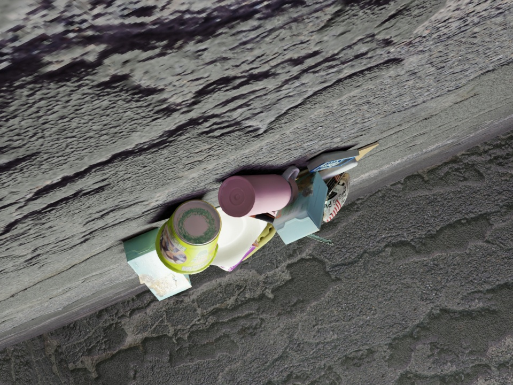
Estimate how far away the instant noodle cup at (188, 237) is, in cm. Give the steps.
Edge pixels: (190, 200), (190, 274)
Actual span across the view: about 12.6 cm
Apparent span = 274 - 200 = 74 px
Focal length: about 490 px
Depth = focal length * actual span / apparent span = 490 * 12.6 / 74 = 83.4 cm
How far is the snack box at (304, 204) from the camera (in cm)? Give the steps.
Edge pixels: (322, 178), (285, 244)
Actual span across the view: about 14.6 cm
Apparent span = sqrt((322 - 285)^2 + (244 - 178)^2) = 76 px
Depth = focal length * actual span / apparent span = 490 * 14.6 / 76 = 94.1 cm
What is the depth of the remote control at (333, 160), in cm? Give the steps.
Edge pixels: (306, 166), (358, 152)
Actual span across the view: about 10.3 cm
Apparent span = sqrt((358 - 306)^2 + (166 - 152)^2) = 54 px
Depth = focal length * actual span / apparent span = 490 * 10.3 / 54 = 93.5 cm
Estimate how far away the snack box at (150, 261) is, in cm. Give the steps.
Edge pixels: (136, 236), (174, 294)
Actual span across the view: about 14.0 cm
Apparent span = sqrt((174 - 136)^2 + (294 - 236)^2) = 69 px
Depth = focal length * actual span / apparent span = 490 * 14.0 / 69 = 99.4 cm
